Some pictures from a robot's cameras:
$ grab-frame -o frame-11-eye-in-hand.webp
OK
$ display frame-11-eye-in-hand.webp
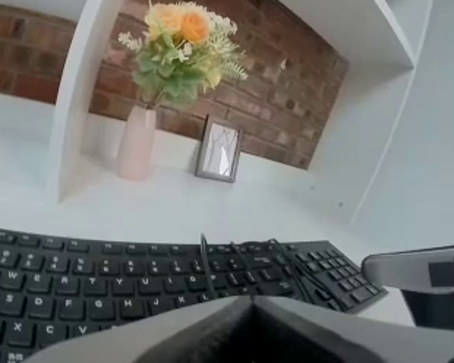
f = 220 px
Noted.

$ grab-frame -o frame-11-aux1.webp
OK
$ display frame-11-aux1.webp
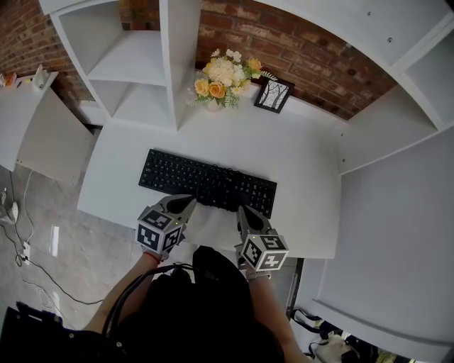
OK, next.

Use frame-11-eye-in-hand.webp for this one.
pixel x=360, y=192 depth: 57.6 centimeters
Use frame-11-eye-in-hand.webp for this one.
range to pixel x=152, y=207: 31.3 centimeters
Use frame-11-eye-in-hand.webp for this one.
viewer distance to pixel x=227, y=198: 45.4 centimeters
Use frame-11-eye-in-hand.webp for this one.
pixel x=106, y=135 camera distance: 42.8 centimeters
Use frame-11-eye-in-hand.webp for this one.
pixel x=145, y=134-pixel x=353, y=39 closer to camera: pixel x=145, y=134
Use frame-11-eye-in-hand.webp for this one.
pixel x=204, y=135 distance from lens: 51.6 centimeters
